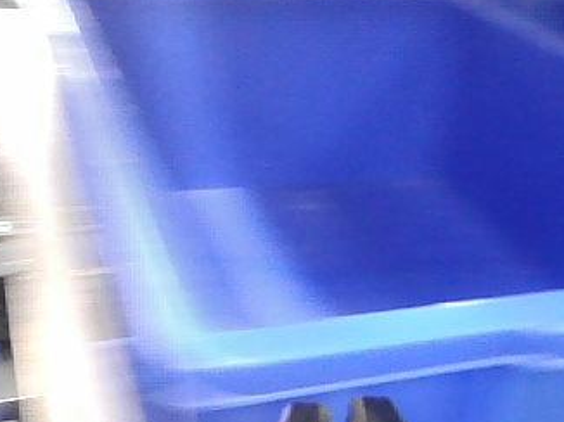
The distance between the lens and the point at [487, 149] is 70.2 centimetres.
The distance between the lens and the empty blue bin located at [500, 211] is 68.9 centimetres.
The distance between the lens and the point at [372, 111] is 74.2 centimetres.
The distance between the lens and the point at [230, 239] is 65.1 centimetres.
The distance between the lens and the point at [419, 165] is 77.5 centimetres.
